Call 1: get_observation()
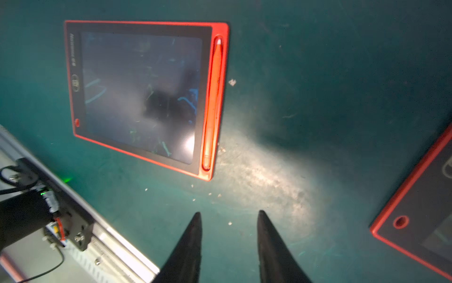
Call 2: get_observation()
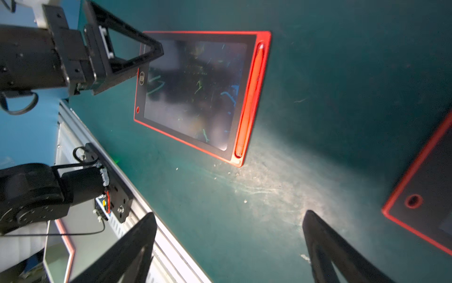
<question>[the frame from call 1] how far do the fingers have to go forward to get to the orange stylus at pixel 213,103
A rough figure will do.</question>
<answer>approx. 9 centimetres</answer>
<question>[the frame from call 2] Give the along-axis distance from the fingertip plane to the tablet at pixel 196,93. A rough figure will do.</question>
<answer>approx. 16 centimetres</answer>
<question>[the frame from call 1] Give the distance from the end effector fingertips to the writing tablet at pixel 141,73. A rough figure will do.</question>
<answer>approx. 18 centimetres</answer>
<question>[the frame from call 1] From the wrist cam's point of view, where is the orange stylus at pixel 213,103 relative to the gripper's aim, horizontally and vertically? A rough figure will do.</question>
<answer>left by 2 centimetres, up by 4 centimetres</answer>
